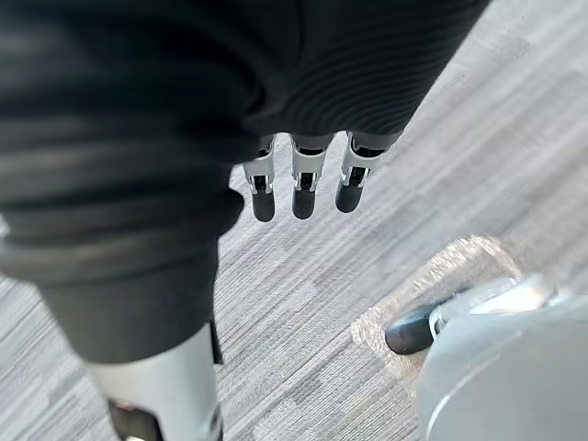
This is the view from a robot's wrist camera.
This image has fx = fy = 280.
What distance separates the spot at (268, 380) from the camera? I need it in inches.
22.3 in
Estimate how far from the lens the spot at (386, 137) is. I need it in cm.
9.7 cm
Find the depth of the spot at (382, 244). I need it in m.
0.548 m
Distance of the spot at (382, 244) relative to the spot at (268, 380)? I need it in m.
0.360 m
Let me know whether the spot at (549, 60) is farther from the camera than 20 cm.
yes
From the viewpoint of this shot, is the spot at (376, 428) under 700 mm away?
yes
